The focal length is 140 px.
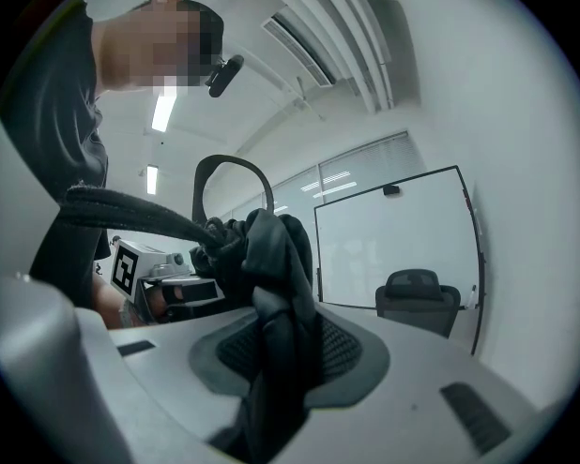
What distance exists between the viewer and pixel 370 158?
125.1 cm

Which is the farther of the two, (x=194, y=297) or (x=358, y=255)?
(x=358, y=255)

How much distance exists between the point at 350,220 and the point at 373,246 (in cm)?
27.4

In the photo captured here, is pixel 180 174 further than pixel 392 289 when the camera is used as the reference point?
Yes

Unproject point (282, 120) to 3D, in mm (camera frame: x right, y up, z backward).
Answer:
(-134, 1890, -2039)

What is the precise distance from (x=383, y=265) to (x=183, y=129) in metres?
3.341

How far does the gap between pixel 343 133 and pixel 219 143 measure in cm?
229.8

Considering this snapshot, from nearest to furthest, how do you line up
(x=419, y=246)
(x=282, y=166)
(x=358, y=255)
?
(x=419, y=246), (x=358, y=255), (x=282, y=166)

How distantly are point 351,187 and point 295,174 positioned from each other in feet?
2.657

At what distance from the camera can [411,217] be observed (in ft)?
2.489

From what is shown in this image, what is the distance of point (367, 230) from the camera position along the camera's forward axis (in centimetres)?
97.6

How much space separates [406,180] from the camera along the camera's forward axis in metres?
0.779

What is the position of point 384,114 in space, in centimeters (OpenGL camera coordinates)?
(100.3, 125.5, -108.8)

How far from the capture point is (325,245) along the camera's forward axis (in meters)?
1.232

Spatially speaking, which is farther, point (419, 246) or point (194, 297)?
point (419, 246)

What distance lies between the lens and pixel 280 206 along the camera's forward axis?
2.056 meters

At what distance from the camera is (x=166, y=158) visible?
2285 millimetres

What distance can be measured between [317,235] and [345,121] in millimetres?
1433

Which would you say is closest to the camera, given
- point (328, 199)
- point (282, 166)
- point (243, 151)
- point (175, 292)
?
point (175, 292)

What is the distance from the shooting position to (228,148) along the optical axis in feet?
8.055

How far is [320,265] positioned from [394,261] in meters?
0.619

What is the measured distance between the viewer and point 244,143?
245.3 cm

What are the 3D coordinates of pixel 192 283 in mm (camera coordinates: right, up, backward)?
(-114, -61, -142)
